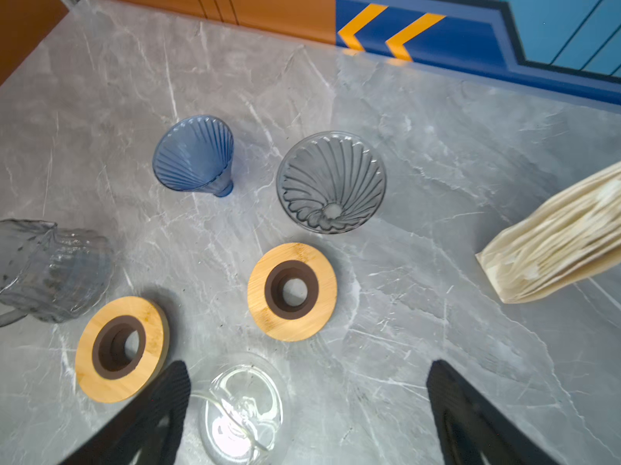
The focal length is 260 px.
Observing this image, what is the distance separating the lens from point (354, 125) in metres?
0.38

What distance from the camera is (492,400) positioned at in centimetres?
26.0

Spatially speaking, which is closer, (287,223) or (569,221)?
(569,221)

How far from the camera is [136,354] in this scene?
0.31 m

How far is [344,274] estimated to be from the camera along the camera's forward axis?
31.3 cm

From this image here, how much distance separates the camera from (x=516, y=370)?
0.871 feet

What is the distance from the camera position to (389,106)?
1.254 feet

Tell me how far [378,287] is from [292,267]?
101 millimetres

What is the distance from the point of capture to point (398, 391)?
0.889 feet

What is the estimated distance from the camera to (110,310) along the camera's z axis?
303 millimetres

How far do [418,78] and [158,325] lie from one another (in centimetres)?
47.0

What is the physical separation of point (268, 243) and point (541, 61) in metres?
0.45

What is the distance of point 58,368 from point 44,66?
52.5 cm

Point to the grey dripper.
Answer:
[332, 181]

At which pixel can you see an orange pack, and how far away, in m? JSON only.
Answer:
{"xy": [594, 225], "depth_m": 0.208}

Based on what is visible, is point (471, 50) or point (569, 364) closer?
point (569, 364)

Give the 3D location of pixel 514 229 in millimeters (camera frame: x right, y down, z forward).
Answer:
(200, -3, 253)

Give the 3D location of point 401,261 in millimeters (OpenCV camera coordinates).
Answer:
(108, 32, 310)

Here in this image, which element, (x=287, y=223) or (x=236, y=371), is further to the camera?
(x=287, y=223)
